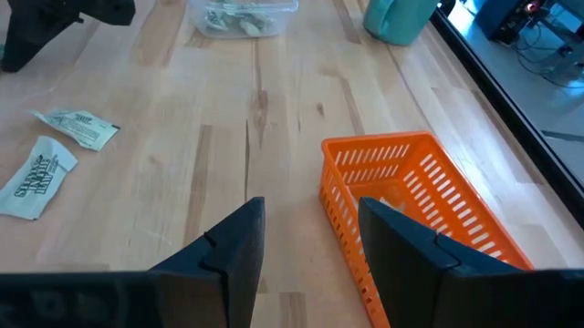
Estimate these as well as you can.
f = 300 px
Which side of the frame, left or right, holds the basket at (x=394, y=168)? right
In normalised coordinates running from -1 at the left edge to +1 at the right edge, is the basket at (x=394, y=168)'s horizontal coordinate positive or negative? positive
